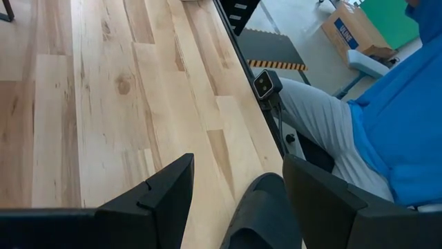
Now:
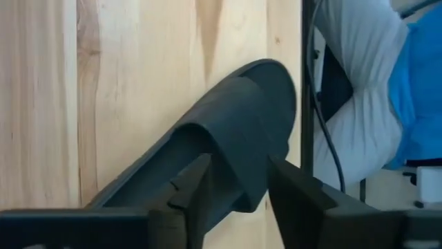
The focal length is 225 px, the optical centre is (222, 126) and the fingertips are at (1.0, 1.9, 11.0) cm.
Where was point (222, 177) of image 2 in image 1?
out of view
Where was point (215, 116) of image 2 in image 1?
[253, 219]
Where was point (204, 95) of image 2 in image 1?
[237, 208]
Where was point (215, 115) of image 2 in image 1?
[253, 219]
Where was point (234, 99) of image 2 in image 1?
[257, 204]
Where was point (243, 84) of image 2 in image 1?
[259, 195]
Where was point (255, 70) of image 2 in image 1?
[261, 183]
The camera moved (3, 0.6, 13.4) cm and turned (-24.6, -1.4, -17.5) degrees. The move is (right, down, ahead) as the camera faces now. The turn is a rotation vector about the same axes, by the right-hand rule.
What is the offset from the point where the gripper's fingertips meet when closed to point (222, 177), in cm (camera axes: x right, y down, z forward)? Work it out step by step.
In image 1: out of view, so can't triangulate
Depth ≈ 20.2 cm
Right of the camera = (x - centre x) * depth / focal length = (222 - 222) * 20.2 / 225 = 0.0 cm
Down from the camera = (y - centre y) * depth / focal length = (177 - 126) * 20.2 / 225 = 4.6 cm
From the fingertips = (right, down, depth) - fingertips = (0.0, 4.6, 20.2) - (1.0, 1.9, 11.0) = (-1.0, 2.7, 9.2) cm
Between the fingers? no
